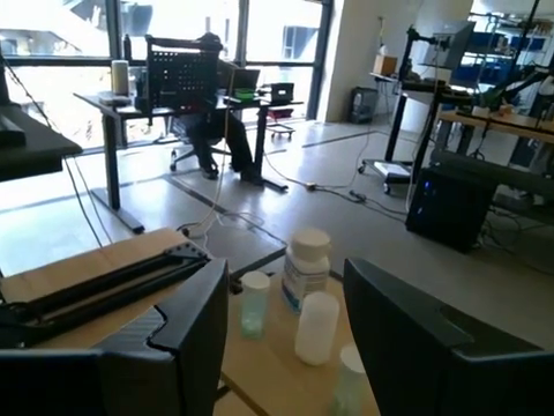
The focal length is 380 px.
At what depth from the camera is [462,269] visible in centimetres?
244.1

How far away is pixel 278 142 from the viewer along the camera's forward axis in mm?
4609

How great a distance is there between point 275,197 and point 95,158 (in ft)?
5.894

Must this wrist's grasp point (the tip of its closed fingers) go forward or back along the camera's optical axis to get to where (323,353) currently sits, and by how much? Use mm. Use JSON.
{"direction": "forward", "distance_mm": 231}

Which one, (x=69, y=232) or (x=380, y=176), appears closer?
(x=69, y=232)

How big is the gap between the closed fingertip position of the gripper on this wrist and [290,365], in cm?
26.4

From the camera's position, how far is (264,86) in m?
2.993

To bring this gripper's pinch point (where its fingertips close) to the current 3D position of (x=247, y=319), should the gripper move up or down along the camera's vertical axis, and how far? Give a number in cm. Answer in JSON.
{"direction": "down", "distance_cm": 9.0}

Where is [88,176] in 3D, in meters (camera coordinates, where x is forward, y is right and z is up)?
(3.117, -1.624, 0.273)

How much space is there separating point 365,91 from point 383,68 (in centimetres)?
242.1

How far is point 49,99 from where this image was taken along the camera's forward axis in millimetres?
3111

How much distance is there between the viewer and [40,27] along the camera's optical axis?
2.999 m

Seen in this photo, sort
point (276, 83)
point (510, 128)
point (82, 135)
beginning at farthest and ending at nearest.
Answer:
point (82, 135) → point (276, 83) → point (510, 128)

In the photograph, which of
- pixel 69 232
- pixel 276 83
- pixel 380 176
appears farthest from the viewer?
pixel 380 176

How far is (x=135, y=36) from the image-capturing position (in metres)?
3.538

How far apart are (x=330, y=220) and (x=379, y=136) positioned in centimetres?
279.7

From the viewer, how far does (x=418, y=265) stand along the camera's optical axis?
8.001ft

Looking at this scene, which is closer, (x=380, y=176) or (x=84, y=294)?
(x=84, y=294)

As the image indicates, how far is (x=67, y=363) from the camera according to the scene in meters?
0.033

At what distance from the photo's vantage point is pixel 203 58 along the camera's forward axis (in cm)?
230.7

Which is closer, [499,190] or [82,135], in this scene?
[499,190]

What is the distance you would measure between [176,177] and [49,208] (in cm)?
109.8

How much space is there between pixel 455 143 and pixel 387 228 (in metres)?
1.083

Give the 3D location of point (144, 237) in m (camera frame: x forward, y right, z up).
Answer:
(0.787, -0.284, -0.063)

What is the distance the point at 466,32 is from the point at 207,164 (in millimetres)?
2429

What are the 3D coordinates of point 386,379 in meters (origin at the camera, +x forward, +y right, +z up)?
(0.082, 0.024, -0.037)

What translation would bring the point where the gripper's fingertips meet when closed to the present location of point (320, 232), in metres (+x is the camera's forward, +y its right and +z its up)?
(0.293, 0.041, -0.008)
